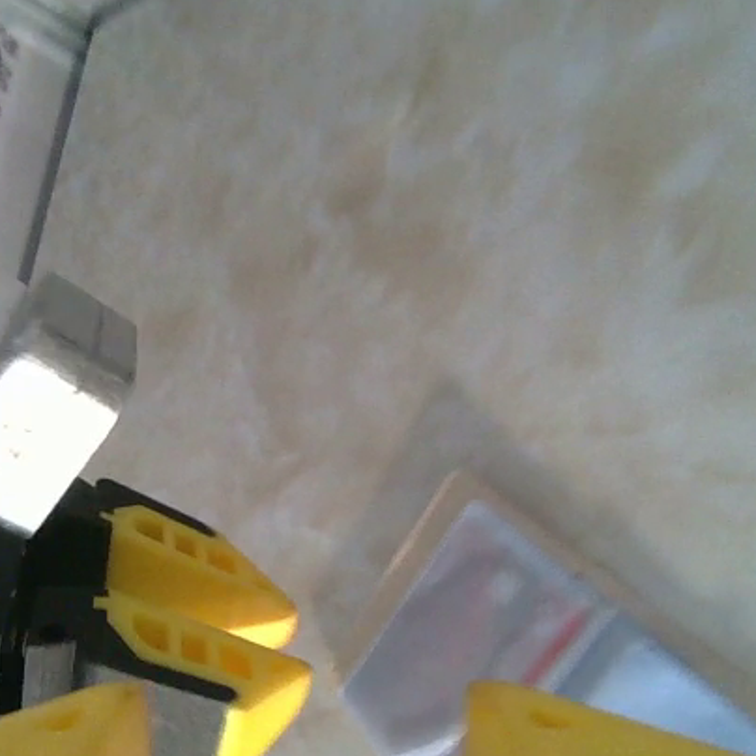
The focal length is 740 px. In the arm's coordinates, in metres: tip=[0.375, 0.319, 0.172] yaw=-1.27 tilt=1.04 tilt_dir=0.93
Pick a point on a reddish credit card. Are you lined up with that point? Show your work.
Reddish credit card: pixel (511, 610)
Spot straight below the gripper: (713, 695)
Error right in the picture ≈ -0.060 m
Error up in the picture ≈ 0.027 m
Picture right, in the arm's axes = (cos(yaw), sin(yaw)) = (cos(-1.27), sin(-1.27)) = (0.296, -0.955)
Picture up, in the arm's axes = (-sin(yaw), cos(yaw)) = (0.955, 0.296)
Move = error right * picture right + error up * picture up = -0.060 * (0.296, -0.955) + 0.027 * (0.955, 0.296) = (0.008, 0.065) m
Goal = tip + move = (0.375, 0.319) + (0.008, 0.065) = (0.383, 0.384) m
Length of the move = sqrt(0.008^2 + 0.065^2) = 0.065 m
Lined up (within 0.02 m)? 0.065 >= 0.02, so no
